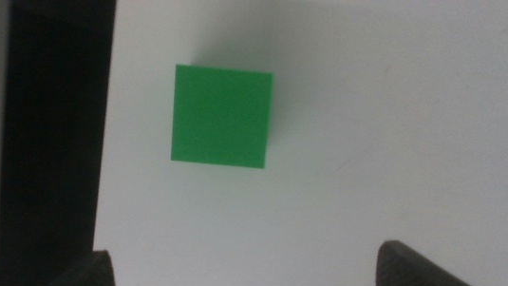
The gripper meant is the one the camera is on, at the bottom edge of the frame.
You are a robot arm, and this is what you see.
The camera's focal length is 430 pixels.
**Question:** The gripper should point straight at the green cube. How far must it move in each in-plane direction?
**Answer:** Left: 1.0 cm, up: 2.9 cm.

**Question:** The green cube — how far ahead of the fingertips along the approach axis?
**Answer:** Around 10.3 cm.

